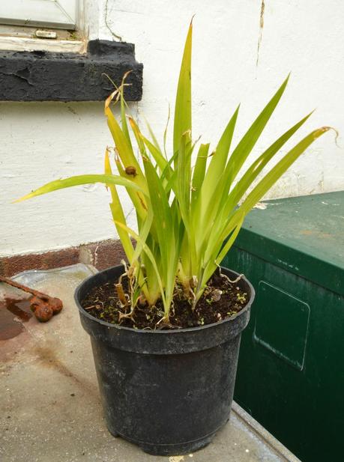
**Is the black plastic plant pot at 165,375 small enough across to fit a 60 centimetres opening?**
Yes.

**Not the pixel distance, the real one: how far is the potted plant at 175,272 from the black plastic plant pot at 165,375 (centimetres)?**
12.8 centimetres

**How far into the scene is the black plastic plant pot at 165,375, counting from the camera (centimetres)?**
Looks like 90.1 centimetres.

